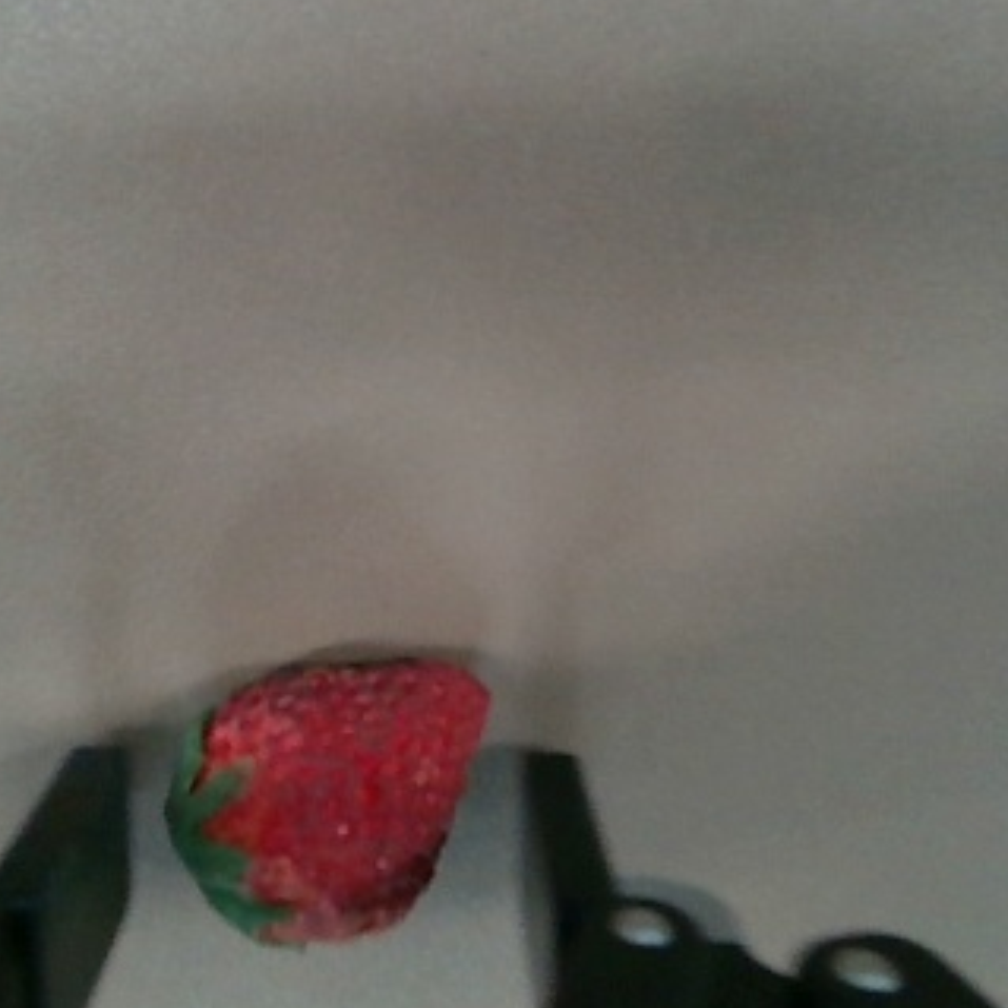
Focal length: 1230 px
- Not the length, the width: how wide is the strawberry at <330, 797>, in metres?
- 0.035 m.
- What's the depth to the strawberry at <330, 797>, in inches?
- 5.4 in.
